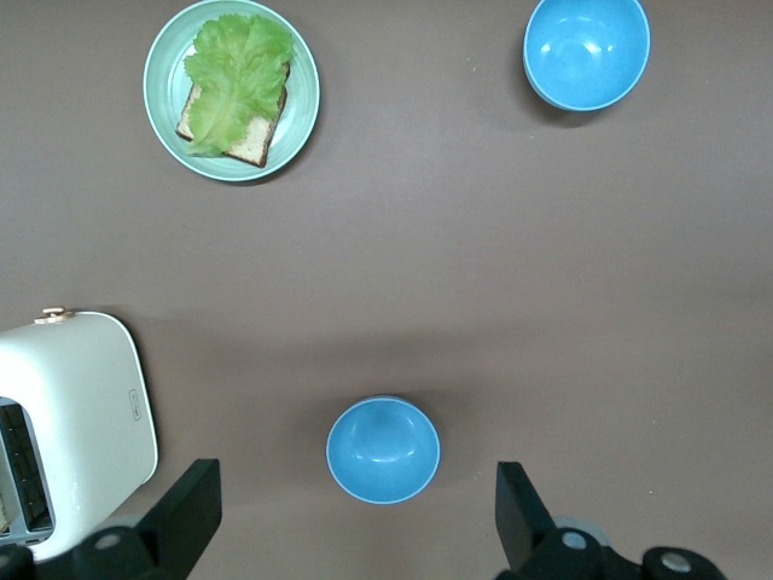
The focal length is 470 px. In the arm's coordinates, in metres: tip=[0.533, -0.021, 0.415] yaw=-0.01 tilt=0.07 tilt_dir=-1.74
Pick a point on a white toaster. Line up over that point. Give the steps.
White toaster: at (76, 422)
Going straight down, the gripper lands at: (386, 291)
Error right in the picture ≈ -0.302 m
Error up in the picture ≈ -0.101 m
Picture right, in the arm's axes = (cos(yaw), sin(yaw)) = (cos(-0.01), sin(-0.01)) = (1.000, -0.010)
Picture up, in the arm's axes = (-sin(yaw), cos(yaw)) = (0.010, 1.000)
Move = error right × picture right + error up × picture up = -0.302 × (1.000, -0.010) + (-0.101) × (0.010, 1.000) = (-0.303, -0.098) m
Goal = tip + move = (0.533, -0.021) + (-0.303, -0.098) = (0.230, -0.119) m
Length of the move = √((-0.303)² + (-0.098)²) = 0.318 m
Lined up to begin with (within 0.02 m)? 0.318 ≥ 0.02, so no
